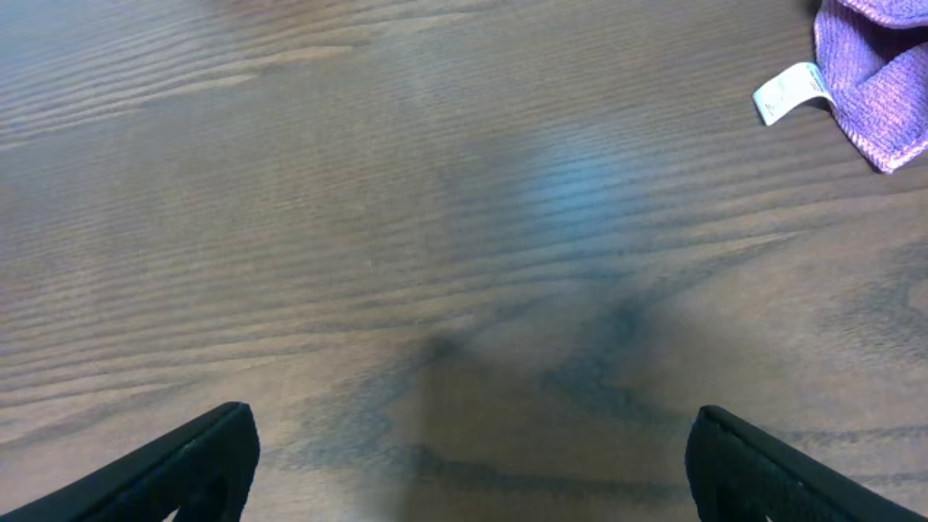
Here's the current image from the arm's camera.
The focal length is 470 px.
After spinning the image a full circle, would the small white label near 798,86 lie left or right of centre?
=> right
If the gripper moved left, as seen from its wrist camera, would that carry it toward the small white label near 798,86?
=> no
